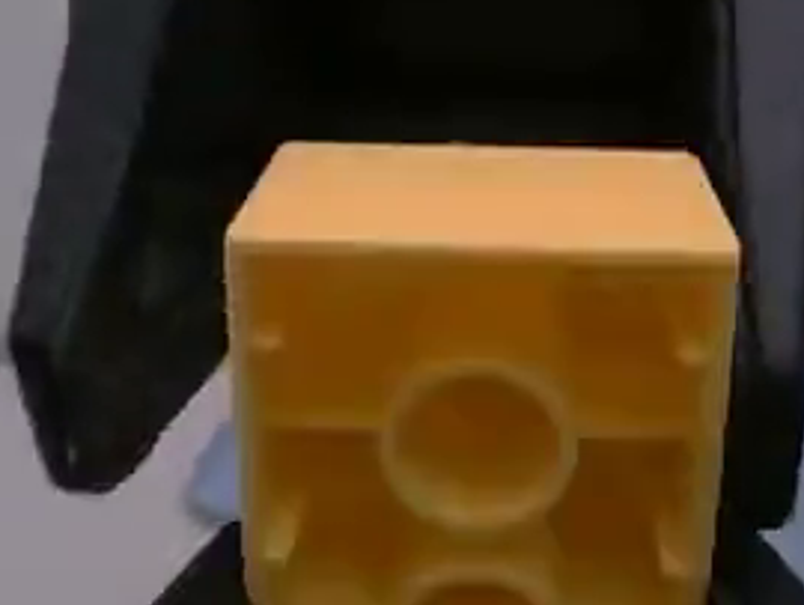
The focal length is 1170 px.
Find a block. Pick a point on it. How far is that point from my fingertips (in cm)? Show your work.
Where the fingertips would meet: at (481, 573), depth: about 9.5 cm
Block: at (486, 335), depth: about 7.3 cm
Ahead = object depth - fingertip depth = 7.3 - 9.5 = -2.2 cm
Right of the fingertips: about 0.0 cm
Down from the fingertips: about -2.3 cm
Straight-line distance = sqrt(ahead^2 + right^2 + down^2) = sqrt((-2.2)^2 + 0.0^2 + (-2.3)^2) = 3.2 cm
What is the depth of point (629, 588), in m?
0.078
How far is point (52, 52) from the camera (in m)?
0.736
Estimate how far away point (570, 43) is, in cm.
14.6
